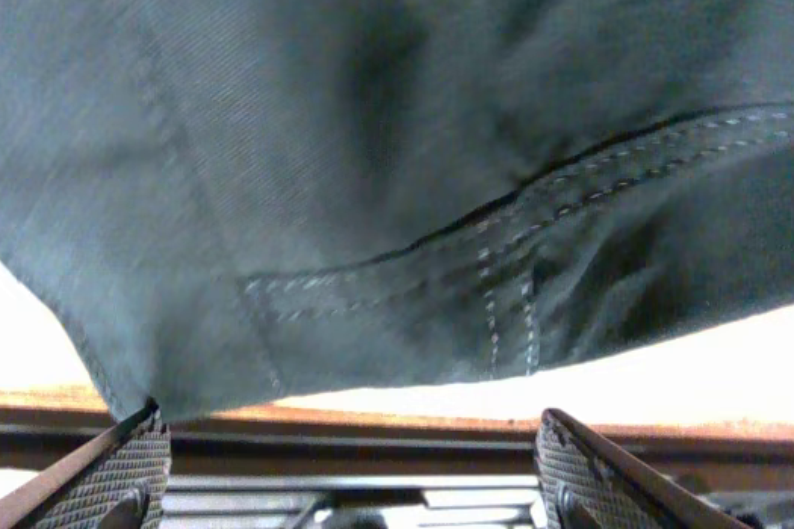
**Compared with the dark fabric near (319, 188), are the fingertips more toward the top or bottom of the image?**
The fingertips are closer to the bottom edge than the dark fabric near (319, 188).

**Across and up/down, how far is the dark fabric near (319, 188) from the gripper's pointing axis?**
It's 0.7 cm left and 4.0 cm up.

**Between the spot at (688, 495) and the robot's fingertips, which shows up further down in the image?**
In the image, the spot at (688, 495) appears further down.

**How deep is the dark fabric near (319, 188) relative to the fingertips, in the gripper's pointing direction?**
Looks like 2.9 cm.

